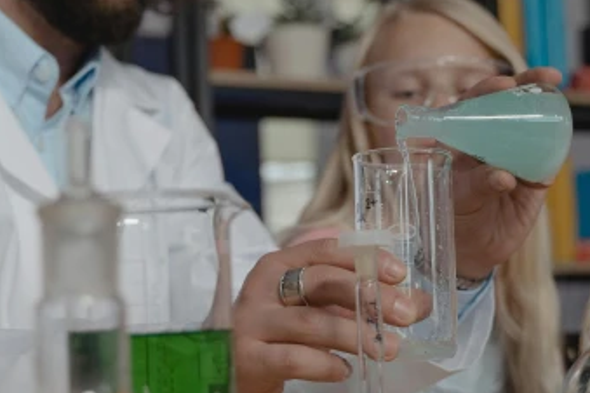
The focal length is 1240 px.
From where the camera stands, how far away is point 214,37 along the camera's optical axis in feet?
10.2

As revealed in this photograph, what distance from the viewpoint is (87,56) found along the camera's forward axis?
87.6 inches

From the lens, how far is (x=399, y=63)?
1.98 meters

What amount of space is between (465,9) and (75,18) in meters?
0.67

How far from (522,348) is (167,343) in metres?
1.36

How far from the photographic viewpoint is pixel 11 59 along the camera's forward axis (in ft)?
6.74

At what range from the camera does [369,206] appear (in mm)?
845

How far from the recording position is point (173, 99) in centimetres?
232

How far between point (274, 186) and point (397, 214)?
18.3ft

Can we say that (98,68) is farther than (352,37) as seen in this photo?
No

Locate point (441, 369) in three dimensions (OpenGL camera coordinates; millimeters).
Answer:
(109, -129, -935)

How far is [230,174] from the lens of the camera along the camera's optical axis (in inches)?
128

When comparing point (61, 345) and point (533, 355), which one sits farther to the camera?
point (533, 355)

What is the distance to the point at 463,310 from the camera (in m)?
1.31

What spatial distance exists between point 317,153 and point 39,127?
14.1 ft

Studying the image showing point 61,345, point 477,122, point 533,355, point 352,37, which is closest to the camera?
point 61,345

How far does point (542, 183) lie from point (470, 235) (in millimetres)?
217

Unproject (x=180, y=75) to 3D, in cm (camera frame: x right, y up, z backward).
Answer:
(-27, 29, -290)

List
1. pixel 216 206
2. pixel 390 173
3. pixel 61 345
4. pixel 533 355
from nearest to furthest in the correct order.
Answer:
pixel 61 345 → pixel 216 206 → pixel 390 173 → pixel 533 355

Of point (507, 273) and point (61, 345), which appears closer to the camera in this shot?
point (61, 345)

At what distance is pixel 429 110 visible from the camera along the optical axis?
1.03 m

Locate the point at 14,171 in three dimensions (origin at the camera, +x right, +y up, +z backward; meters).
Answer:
(-0.42, 0.04, -1.86)

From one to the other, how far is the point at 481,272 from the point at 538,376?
672 mm
